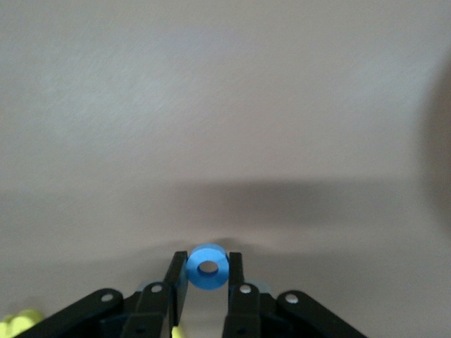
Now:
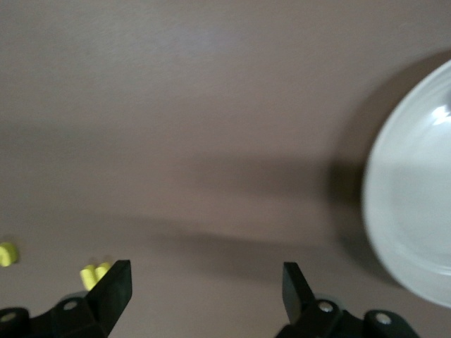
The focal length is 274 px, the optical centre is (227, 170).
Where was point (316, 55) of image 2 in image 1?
[393, 22]
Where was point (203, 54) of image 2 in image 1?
[269, 36]
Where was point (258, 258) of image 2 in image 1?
[360, 268]
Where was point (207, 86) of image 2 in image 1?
[278, 71]
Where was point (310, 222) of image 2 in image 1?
[414, 213]
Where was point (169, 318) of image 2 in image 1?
out of view
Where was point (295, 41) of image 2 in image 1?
[369, 10]
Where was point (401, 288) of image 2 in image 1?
out of view
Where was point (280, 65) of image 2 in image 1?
[356, 38]
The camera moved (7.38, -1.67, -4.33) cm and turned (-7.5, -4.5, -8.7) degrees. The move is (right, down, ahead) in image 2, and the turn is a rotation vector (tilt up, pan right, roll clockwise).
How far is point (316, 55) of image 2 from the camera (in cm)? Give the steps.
Match in image 1: (393, 22)
Lens distortion: small
With the camera's turn undone = (393, 22) rotated by (7.5, 4.5, 8.7) degrees = (466, -5)
Parallax in x = 466 - 316 = 150 px
Pixels from centre = 466 - 227 = 239 px
Depth = (focal length * move right - pixels from centre * move ahead) / parallax = (274 * 7.38 - 239 * (-4.33)) / 150 = (2022.12 - (-1034.87)) / 150 = 3056.99 / 150 = 20.4 cm
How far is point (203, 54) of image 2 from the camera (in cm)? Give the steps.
Match in image 1: (269, 36)
Lens distortion: small
With the camera's turn undone = (269, 36) rotated by (7.5, 4.5, 8.7) degrees = (320, -4)
Parallax in x = 320 - 203 = 117 px
Pixels from centre = 320 - 227 = 93 px
Depth = (focal length * move right - pixels from centre * move ahead) / parallax = (274 * 7.38 - 93 * (-4.33)) / 117 = (2022.12 - (-402.69)) / 117 = 2424.81 / 117 = 20.7 cm
